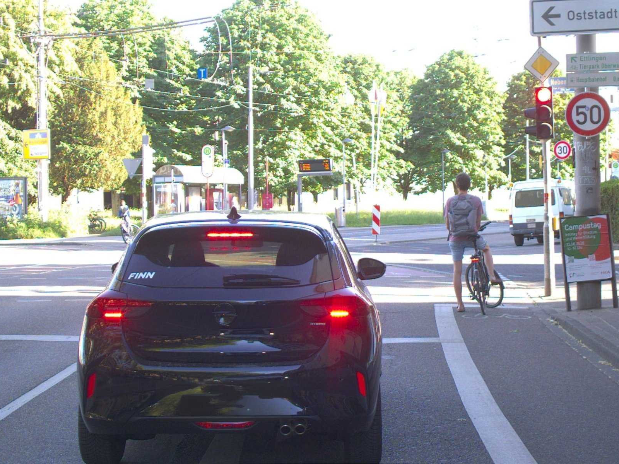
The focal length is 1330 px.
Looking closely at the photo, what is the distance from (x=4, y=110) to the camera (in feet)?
199

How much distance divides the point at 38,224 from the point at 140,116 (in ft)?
33.4

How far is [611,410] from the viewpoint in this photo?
962 cm

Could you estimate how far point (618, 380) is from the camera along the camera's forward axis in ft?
36.4

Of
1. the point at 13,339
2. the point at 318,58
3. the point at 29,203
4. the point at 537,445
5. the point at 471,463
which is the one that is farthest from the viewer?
the point at 318,58

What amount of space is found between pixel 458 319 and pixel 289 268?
32.8 ft

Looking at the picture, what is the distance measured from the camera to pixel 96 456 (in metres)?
7.21

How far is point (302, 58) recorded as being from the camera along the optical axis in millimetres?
74657

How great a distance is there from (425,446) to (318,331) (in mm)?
1745

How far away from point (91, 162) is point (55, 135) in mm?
8302

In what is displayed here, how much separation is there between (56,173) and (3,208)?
23.9 feet

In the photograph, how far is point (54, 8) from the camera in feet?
183

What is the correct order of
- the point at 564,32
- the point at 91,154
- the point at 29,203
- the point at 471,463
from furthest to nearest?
the point at 91,154 → the point at 29,203 → the point at 564,32 → the point at 471,463

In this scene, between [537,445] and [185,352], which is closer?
[185,352]

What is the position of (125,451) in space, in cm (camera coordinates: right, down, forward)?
(-102, 121, 737)

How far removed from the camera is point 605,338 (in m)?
13.6

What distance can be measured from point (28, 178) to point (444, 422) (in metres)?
48.9

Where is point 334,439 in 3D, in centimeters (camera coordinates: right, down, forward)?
(14, 115, 741)

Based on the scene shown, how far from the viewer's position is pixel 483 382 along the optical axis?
36.1 feet

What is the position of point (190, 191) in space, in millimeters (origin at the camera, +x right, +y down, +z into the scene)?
(-5290, -1793, 59018)

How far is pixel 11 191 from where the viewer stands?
56358 millimetres

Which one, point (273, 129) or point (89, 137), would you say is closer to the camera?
point (89, 137)

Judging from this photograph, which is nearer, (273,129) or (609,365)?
(609,365)
